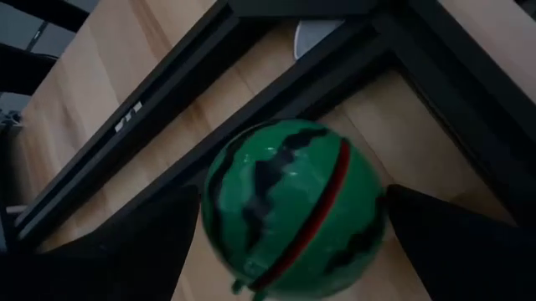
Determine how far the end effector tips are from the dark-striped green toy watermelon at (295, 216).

around 2.9 cm

